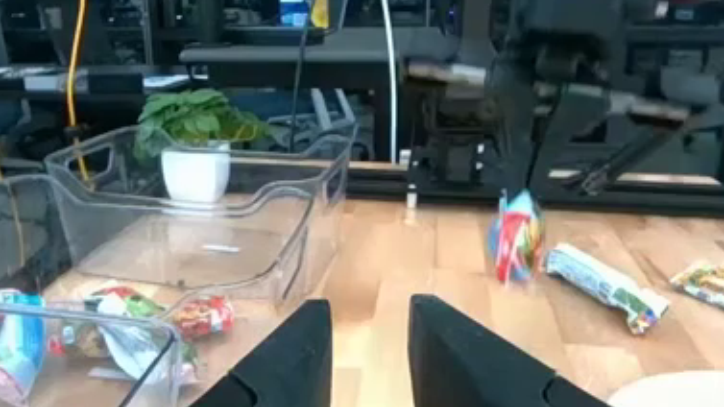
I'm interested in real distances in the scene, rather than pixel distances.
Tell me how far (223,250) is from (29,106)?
2007mm

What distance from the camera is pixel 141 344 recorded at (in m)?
0.301

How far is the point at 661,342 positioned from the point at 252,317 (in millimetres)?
305

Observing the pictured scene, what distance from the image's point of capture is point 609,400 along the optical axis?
15.52 inches

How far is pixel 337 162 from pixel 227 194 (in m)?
0.299

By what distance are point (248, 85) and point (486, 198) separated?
522 mm

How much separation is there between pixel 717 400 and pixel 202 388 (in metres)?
0.321

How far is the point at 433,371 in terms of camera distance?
8.9cm

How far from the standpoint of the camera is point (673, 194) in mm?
765

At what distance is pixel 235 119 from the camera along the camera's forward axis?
775 millimetres

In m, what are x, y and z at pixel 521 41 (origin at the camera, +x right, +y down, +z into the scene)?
(0.094, -0.096, 0.382)

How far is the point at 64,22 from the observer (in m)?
3.305

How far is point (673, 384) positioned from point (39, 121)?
90.85 inches

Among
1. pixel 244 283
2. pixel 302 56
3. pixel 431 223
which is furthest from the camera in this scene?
pixel 302 56

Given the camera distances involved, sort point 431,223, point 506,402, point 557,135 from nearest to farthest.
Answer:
point 506,402 < point 557,135 < point 431,223

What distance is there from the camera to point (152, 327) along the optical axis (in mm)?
279

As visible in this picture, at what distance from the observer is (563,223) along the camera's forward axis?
27.93 inches

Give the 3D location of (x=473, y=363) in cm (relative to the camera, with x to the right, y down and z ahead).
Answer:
(1.4, 2.0, 7.9)

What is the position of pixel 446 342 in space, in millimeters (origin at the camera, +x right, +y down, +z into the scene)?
(11, 19, 86)

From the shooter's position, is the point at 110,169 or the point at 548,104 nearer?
the point at 548,104

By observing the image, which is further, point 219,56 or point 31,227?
point 219,56

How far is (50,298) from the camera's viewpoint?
498 mm

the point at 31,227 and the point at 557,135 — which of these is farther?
the point at 31,227
